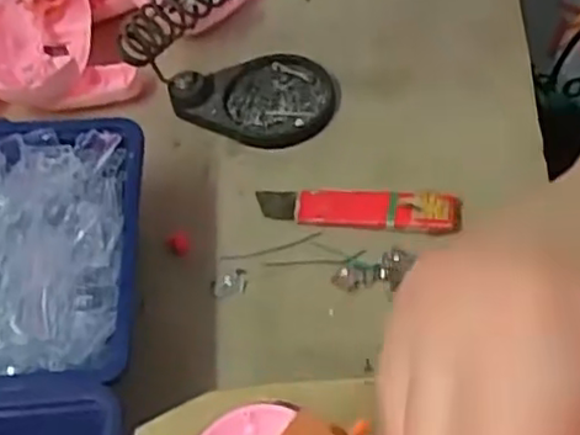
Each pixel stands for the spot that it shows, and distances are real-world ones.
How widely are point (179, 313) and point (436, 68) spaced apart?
21.3cm

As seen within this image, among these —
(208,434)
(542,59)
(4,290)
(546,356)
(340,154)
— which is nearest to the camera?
(546,356)

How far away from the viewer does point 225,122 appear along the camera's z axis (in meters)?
0.456

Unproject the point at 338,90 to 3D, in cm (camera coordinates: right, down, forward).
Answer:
(2.9, -7.7, 47.4)

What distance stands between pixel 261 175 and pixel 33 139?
0.398ft

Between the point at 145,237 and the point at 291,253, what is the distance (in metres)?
0.077

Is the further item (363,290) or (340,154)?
(340,154)

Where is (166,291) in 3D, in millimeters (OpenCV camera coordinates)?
(-61, 37, 405)

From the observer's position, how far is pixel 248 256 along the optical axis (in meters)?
0.412

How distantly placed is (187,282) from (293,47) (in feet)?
0.577

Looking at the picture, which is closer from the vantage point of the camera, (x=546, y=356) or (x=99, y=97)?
(x=546, y=356)

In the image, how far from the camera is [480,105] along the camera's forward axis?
45.2 centimetres

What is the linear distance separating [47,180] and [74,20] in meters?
0.172

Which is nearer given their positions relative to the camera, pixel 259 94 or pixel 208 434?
pixel 208 434

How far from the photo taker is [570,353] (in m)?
0.128

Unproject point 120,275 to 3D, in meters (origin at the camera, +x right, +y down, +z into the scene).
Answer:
(-0.075, 0.026, 0.359)

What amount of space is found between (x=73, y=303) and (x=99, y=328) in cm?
1.6

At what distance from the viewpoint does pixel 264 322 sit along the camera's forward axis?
0.385 meters

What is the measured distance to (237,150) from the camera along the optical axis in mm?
459

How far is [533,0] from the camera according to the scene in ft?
2.622

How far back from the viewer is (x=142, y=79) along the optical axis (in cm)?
48.4

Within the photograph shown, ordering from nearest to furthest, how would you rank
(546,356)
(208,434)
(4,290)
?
(546,356) < (208,434) < (4,290)

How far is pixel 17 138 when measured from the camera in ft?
1.311
